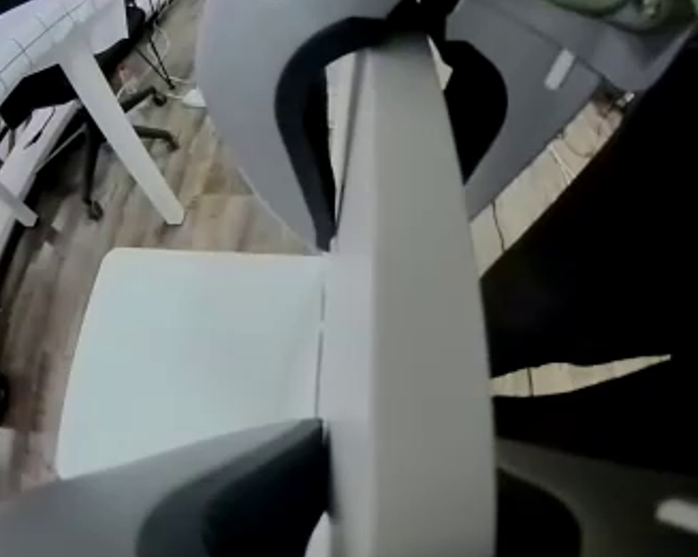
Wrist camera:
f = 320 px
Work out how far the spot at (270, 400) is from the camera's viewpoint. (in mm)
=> 410 millimeters or so.
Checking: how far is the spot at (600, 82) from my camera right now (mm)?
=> I'd say 76 millimeters.
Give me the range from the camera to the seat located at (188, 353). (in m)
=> Its depth is about 0.432 meters.
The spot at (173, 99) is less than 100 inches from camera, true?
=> Yes.
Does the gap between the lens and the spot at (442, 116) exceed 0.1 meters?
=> No.
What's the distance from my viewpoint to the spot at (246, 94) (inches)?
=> It's 3.4 inches away.
